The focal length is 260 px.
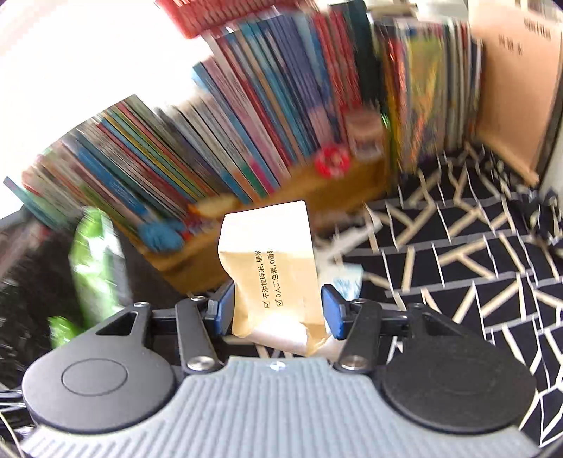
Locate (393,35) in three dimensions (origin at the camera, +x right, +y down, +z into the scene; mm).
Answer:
(139, -231, 234)

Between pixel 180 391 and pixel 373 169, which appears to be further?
pixel 373 169

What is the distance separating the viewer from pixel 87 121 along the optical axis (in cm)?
23.5

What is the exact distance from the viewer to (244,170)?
31.7cm

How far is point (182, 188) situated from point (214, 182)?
0.046m

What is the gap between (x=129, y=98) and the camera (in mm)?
245

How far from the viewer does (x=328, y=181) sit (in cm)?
35.5

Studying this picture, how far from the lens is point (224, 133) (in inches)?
10.94

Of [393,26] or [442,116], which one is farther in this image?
[442,116]

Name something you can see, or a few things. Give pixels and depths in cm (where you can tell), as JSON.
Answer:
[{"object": "bin", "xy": [21, 282]}, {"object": "blurred green packet", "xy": [92, 254], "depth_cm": 14.4}, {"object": "tan paper packet", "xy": [271, 254]}, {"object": "low wooden shelf", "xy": [282, 190], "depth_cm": 36.2}]

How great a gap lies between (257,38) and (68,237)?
0.315 meters

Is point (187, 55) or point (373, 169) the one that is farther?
point (373, 169)

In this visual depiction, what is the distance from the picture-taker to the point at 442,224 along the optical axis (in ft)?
1.123

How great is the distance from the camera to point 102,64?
0.309 m

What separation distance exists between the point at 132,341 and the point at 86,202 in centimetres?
32.4

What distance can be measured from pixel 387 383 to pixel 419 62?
36.5cm

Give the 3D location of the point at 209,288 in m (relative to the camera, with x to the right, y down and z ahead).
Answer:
(-0.107, 0.095, 0.386)

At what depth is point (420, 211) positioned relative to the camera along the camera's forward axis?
365 millimetres
